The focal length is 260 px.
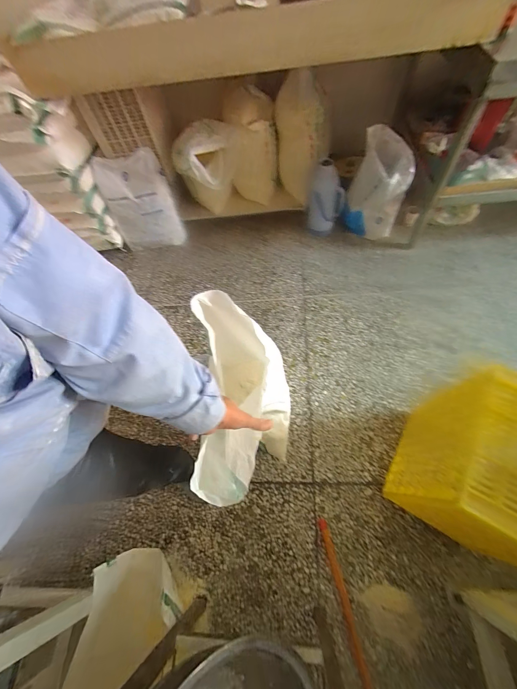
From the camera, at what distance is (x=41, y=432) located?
0.244 metres

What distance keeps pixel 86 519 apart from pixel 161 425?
0.418m

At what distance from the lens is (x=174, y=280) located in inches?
60.87

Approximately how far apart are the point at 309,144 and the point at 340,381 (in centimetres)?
125.8

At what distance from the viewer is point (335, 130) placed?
1.450 metres

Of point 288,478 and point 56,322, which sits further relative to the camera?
point 288,478

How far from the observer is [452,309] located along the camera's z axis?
4.191 feet

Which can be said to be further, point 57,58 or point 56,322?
point 57,58

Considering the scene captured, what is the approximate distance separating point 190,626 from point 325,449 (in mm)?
666

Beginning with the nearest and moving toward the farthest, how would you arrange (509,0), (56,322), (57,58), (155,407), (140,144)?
(56,322), (155,407), (509,0), (57,58), (140,144)

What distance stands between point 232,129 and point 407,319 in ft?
4.391

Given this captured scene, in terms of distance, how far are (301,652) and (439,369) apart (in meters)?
1.064

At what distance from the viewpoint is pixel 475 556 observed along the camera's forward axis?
33.54 inches

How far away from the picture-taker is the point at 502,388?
62.1 centimetres

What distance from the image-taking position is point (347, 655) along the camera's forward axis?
31.18 inches

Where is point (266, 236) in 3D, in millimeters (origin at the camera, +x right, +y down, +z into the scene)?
(51, -667, 1636)

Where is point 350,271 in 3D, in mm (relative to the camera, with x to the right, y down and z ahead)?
(504, -404, 1459)

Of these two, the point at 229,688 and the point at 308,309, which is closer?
the point at 229,688

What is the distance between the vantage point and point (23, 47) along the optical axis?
2.930 feet

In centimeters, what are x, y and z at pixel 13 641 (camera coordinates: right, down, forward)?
(-53.2, 64.5, 57.5)

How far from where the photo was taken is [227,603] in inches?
34.80

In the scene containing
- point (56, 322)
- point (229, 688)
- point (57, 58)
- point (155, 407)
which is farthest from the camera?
point (57, 58)

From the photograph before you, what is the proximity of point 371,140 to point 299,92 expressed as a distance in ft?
1.393
